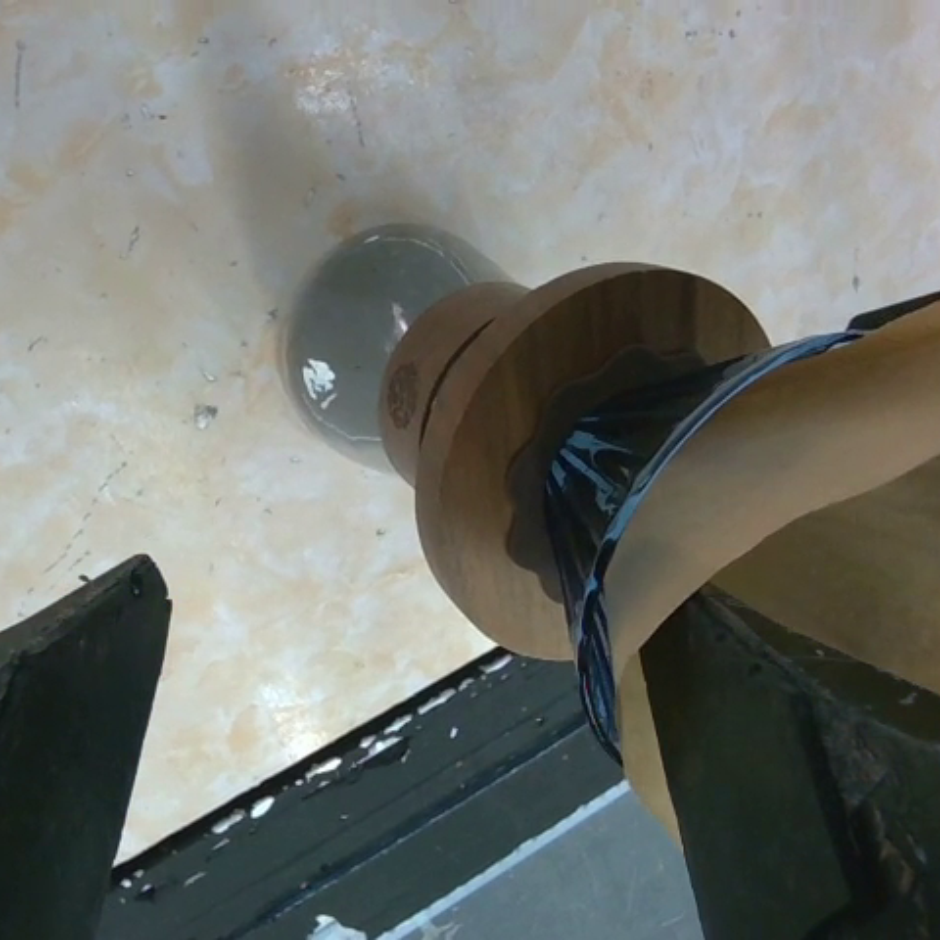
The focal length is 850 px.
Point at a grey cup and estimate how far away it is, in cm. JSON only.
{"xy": [355, 337], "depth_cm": 31.7}
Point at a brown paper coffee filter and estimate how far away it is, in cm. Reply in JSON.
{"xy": [927, 490], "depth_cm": 15.7}
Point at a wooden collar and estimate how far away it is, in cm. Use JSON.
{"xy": [512, 447], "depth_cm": 18.5}
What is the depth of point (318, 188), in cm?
29.3
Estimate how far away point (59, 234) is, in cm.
26.6
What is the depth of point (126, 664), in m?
0.13
